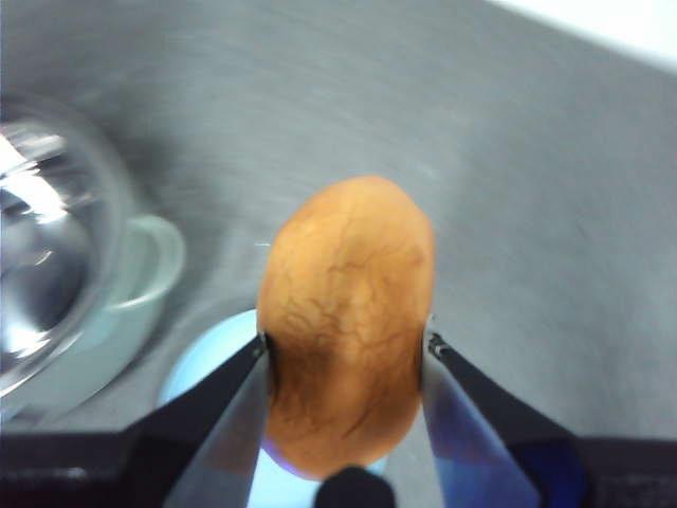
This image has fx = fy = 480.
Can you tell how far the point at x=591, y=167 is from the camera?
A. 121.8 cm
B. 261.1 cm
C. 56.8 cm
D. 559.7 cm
C
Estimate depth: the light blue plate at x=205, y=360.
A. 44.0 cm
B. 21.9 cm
A
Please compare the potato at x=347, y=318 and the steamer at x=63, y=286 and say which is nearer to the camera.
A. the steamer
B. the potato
B
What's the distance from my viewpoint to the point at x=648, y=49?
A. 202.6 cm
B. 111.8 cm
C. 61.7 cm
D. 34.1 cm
C
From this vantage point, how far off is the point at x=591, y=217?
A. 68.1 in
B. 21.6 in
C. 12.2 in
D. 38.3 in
B
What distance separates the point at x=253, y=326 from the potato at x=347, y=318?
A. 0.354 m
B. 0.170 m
A
